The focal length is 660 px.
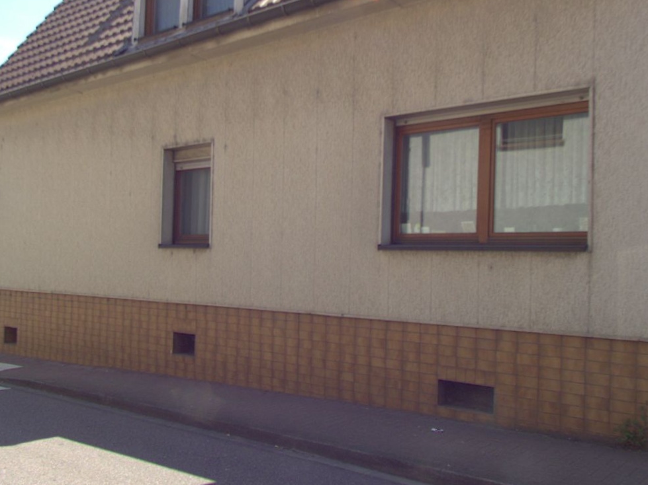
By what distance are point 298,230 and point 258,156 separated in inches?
44.4

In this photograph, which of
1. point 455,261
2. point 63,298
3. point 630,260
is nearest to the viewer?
point 630,260

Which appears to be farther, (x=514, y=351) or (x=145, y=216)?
(x=145, y=216)

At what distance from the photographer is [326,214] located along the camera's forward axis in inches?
301

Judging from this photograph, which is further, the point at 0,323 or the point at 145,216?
the point at 0,323

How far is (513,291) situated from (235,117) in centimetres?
415

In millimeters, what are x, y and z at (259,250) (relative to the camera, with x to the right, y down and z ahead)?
(-823, 99, 8225)

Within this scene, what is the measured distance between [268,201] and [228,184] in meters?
0.73

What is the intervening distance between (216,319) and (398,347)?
2.72m

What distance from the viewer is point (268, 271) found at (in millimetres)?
8071

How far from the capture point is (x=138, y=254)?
9.55 metres

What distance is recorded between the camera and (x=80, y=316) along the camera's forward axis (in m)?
10.4

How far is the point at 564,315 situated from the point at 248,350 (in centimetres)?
381

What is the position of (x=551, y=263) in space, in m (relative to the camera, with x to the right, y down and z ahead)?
(2.03, 0.19, 6.15)

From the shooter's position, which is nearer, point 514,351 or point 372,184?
point 514,351

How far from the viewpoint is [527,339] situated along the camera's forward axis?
6238 millimetres

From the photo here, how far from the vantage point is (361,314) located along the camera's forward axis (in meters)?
7.31

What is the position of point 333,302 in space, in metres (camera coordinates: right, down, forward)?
(0.10, 0.66, 7.52)

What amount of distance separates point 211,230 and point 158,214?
0.94 metres

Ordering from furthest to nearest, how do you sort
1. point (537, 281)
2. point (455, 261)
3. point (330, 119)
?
1. point (330, 119)
2. point (455, 261)
3. point (537, 281)

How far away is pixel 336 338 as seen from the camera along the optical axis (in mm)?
7467

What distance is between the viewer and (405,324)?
698cm

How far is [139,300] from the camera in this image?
31.5 feet
